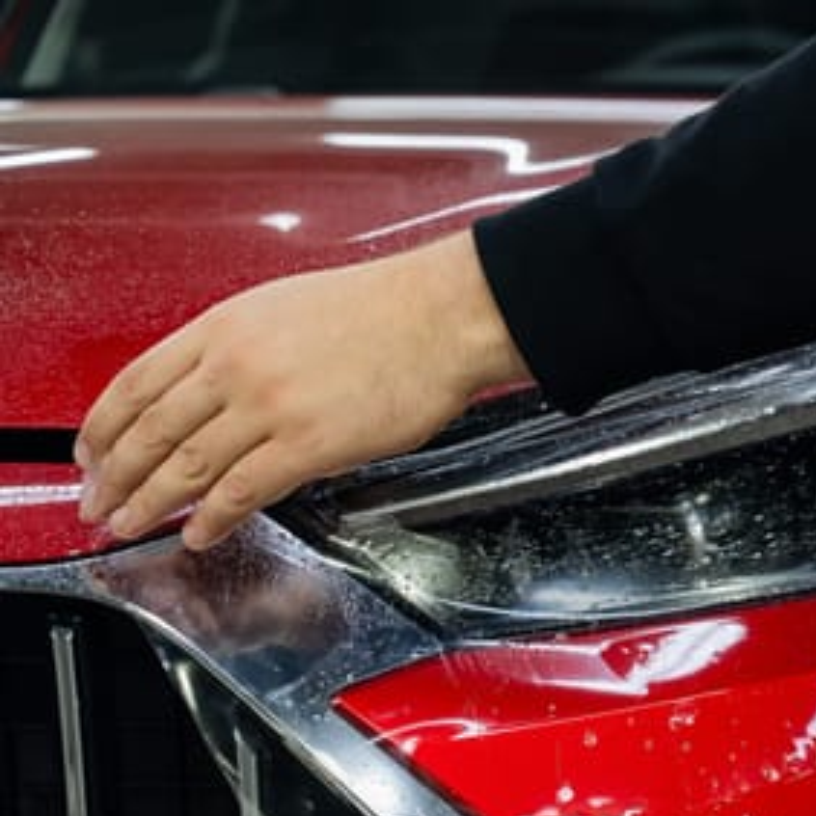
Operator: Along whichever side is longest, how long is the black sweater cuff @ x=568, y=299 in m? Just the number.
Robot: 0.09
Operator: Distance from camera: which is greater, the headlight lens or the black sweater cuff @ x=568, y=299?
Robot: headlight lens
